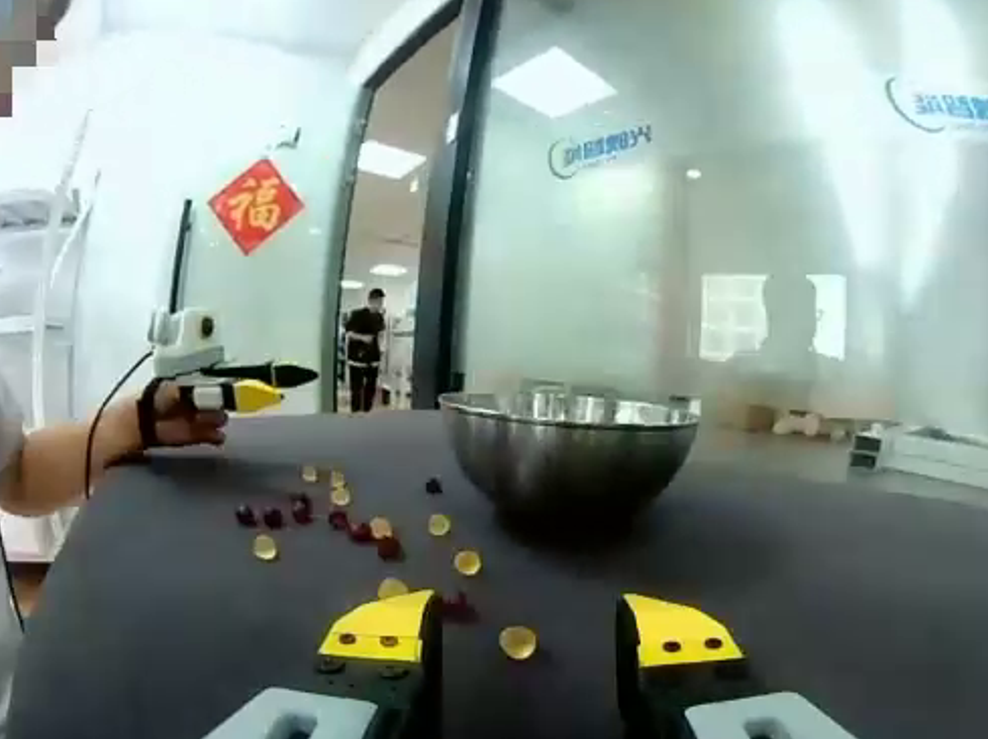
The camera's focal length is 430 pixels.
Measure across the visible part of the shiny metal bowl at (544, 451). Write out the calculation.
Actual span ≈ 16.1 cm
Edges: (455, 453), (687, 453)
Span in the image = 687 − 455 = 232 px
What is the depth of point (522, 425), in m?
0.250
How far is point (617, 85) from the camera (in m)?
0.668
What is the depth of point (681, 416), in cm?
33.2
